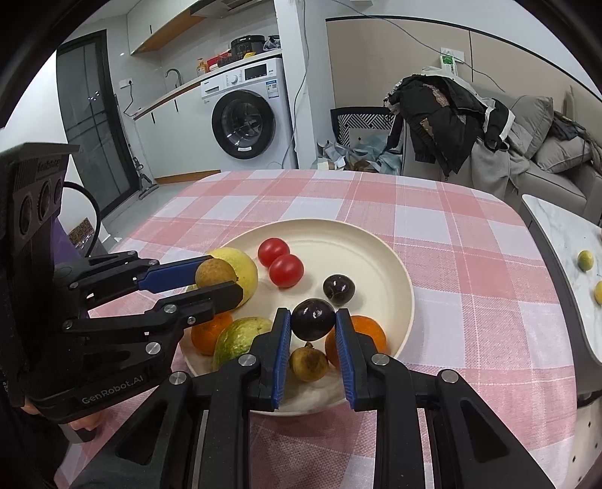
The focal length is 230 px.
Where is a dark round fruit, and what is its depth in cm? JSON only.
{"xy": [312, 318], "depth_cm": 11.9}
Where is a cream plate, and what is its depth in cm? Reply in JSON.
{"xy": [329, 246], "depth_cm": 24.9}
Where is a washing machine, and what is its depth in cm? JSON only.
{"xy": [247, 128], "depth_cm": 149.6}
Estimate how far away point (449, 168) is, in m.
0.946
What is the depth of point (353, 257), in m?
0.232
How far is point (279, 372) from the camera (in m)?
0.079
